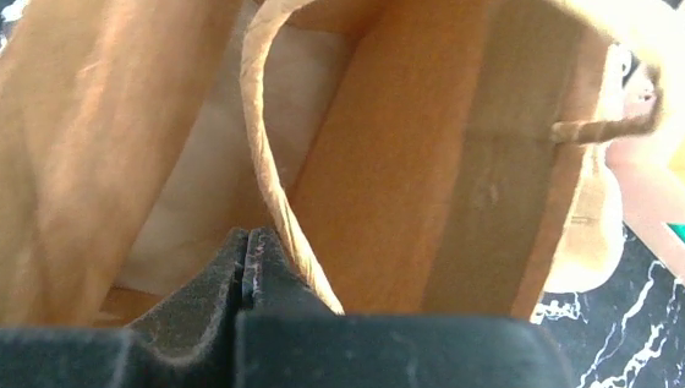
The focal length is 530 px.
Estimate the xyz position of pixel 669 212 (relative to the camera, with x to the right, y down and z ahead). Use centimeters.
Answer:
(28.6, 1.6, 50.5)

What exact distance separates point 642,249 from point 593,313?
0.087 m

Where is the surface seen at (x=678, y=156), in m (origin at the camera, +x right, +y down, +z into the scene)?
(0.305, -0.036, 0.525)

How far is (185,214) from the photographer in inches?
14.39

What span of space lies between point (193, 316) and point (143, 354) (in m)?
0.046

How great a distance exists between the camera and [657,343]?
59.0 centimetres

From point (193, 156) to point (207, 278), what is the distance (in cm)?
27.7

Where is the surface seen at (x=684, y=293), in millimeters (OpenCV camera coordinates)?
(354, 103, 603)

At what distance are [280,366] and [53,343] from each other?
1.4 centimetres

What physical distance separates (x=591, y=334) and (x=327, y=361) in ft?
1.932

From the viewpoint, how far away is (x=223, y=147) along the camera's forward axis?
0.366 metres

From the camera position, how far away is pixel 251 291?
0.096 meters

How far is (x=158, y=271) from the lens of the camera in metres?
0.363

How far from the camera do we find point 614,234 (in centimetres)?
47.3

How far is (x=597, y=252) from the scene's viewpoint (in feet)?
1.572

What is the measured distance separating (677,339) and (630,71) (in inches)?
11.16

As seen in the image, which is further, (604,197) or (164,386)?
(604,197)

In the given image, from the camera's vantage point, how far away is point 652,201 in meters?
0.507

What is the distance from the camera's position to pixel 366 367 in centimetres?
3.2

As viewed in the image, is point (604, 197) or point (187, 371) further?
point (604, 197)
